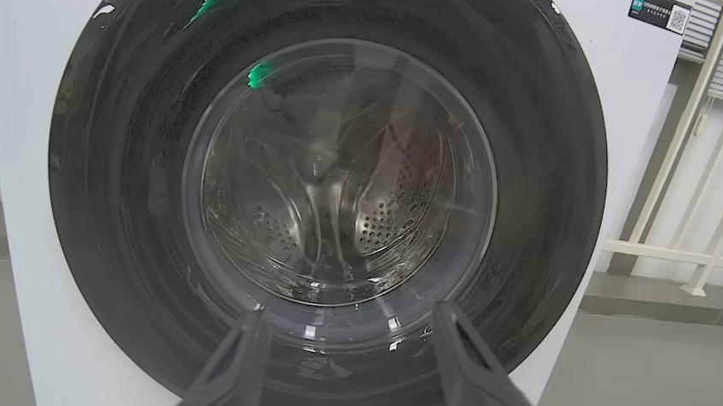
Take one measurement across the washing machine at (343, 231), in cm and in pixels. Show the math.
Real size ≈ 49.1 cm
Edges: (8, 231), (602, 231)
Apparent size = 602 - 8 = 594 px
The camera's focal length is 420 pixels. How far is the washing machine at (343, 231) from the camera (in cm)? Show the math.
Distance from the camera = focal length * real size / apparent size = 420 * 49.1 / 594 = 34.7 cm
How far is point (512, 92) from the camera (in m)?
0.331
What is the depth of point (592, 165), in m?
0.349
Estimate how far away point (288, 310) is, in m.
0.431
